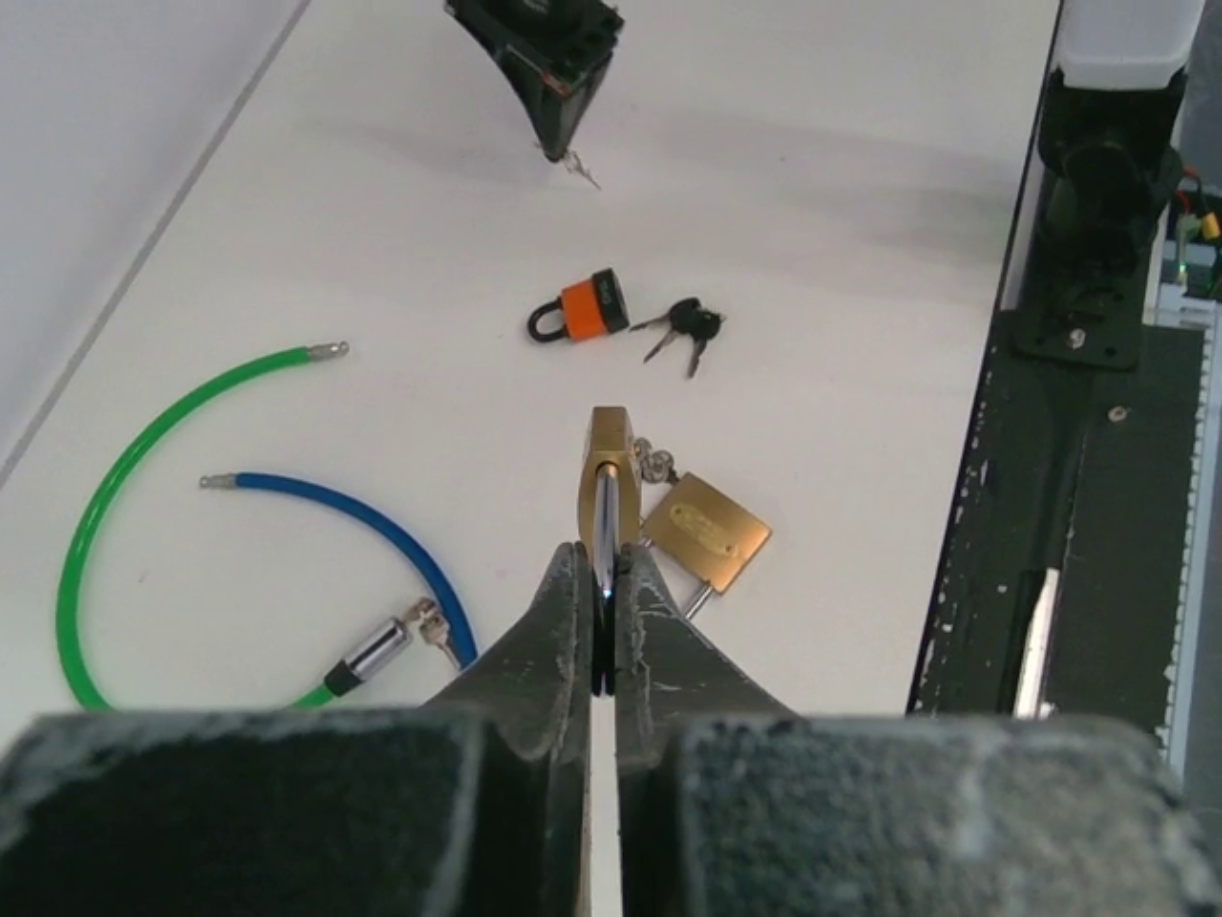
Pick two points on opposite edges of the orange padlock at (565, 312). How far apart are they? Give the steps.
Physical size ≈ 7.4 cm
Edges: (527, 324), (621, 297)
Size in pixels = √((621 - 527)² + (324 - 297)²) = 98 px
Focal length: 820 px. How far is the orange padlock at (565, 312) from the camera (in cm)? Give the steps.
Distance = focal length × physical size / size in pixels = 820 × 7.4 / 98 = 61.9 cm
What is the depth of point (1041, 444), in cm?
49.1
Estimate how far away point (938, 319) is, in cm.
54.3
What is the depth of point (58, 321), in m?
0.704
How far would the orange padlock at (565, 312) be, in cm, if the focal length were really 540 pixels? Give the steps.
Distance = focal length × physical size / size in pixels = 540 × 7.4 / 98 = 40.8 cm
